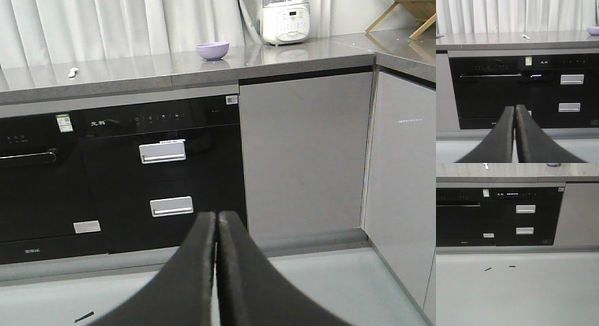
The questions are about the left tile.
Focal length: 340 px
Question: Give an estimate of the distance between the white appliance at (x=284, y=20) and the bowl at (x=212, y=50). Use meters. Return JSON.
Answer: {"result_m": 0.40}

Question: What's the as-the-crow-flies distance from the surface at (x=162, y=107) to the surface at (x=409, y=167) in meters? Return JSON.
Answer: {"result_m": 0.80}

Question: Give me the range from the camera to the white appliance at (x=284, y=20). Use meters. Return JSON.
Answer: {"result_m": 1.47}

Question: Is the surface at (x=409, y=167) at a shallower depth than the bowl at (x=212, y=50)? Return JSON.
Answer: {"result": true}

Question: State how much farther from the camera the surface at (x=94, y=60) is than the surface at (x=320, y=287). Use meters. Return JSON.
Answer: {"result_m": 0.40}

Question: Looking at this photo, is the surface at (x=212, y=242) or the surface at (x=33, y=37) farther from where the picture was taken? Return JSON.
Answer: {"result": "surface at (x=33, y=37)"}

Question: camera to the surface at (x=162, y=107) longer than camera to the surface at (x=194, y=252)? Return JSON.
Answer: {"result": true}

Question: Find the distance between the surface at (x=212, y=242) and the surface at (x=33, y=37). Use meters. Return JSON.
Answer: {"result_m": 1.90}

